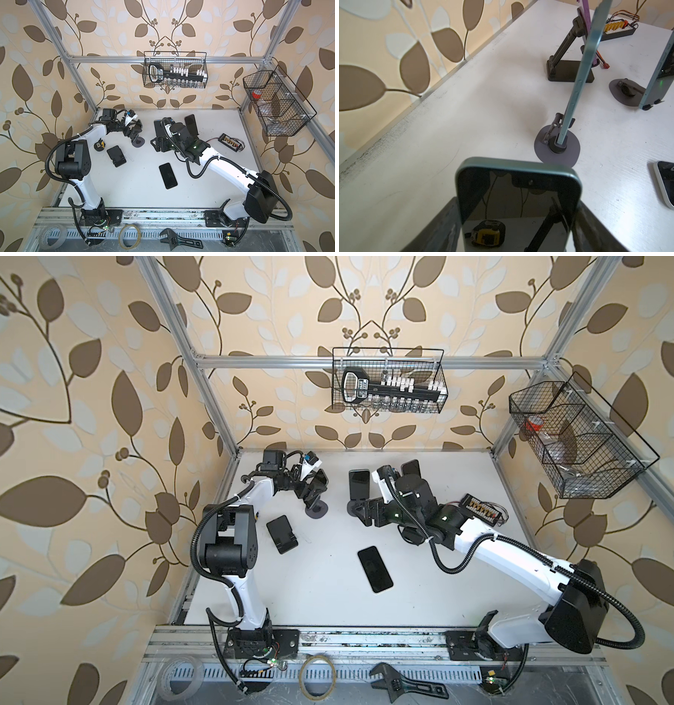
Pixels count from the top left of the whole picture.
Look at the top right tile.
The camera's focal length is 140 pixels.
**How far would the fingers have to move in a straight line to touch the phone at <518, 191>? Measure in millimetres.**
roughly 23 millimetres

